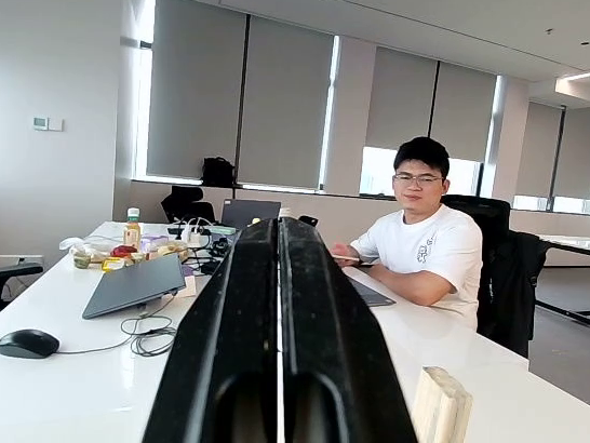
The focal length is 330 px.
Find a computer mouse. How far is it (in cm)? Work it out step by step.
Pixel: (24, 343)
Edges: (27, 330), (27, 358)
Apparent span = 358 - 330 = 28 px
Actual span ~ 5.1 cm
Depth = focal length * actual span / apparent span = 330 * 5.1 / 28 = 60.1 cm
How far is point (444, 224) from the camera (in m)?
1.13
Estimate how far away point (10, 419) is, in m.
0.45
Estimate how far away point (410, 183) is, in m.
1.13
